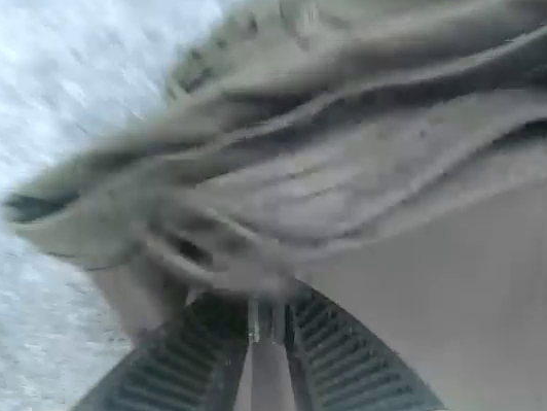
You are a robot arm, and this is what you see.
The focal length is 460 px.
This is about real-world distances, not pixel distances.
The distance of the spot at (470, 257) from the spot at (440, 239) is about 13 millimeters.
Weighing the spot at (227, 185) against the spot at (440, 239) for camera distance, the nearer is the spot at (227, 185).
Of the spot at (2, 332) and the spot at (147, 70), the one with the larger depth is the spot at (2, 332).
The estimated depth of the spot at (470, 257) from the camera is 147 millimeters.
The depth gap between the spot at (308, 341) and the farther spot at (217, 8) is 25 millimeters.
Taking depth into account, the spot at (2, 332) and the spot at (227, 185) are 120 millimeters apart.
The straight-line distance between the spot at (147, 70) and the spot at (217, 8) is 27 millimeters.
